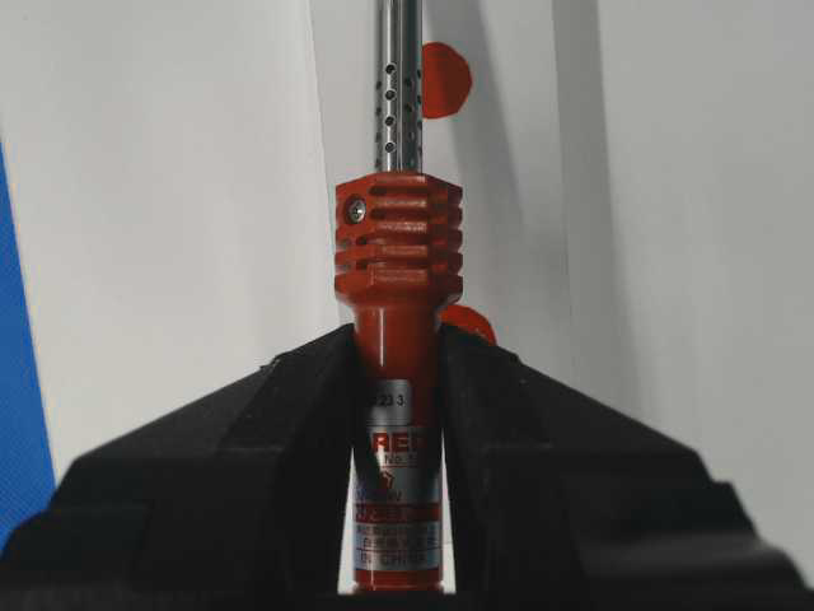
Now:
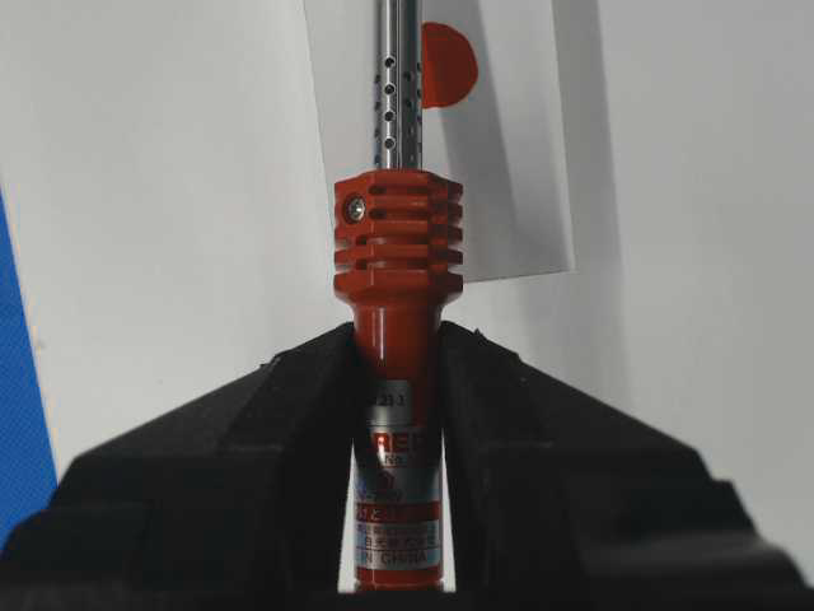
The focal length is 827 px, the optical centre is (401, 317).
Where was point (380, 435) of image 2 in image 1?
moved
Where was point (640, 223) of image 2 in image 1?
hidden
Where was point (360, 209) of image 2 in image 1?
moved
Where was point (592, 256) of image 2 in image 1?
hidden
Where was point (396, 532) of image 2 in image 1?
moved
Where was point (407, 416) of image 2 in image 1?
moved
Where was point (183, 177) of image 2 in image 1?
hidden
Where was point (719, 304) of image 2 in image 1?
hidden
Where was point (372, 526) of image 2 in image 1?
moved
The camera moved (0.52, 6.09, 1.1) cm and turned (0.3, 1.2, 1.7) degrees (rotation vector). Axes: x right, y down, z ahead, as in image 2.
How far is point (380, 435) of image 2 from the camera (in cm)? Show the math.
Same point in image 1: it moved, so can't triangulate
Depth by eye: about 14.4 cm
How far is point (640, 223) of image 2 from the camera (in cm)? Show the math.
Same point in image 1: hidden, so can't triangulate
Depth by eye: about 20.3 cm
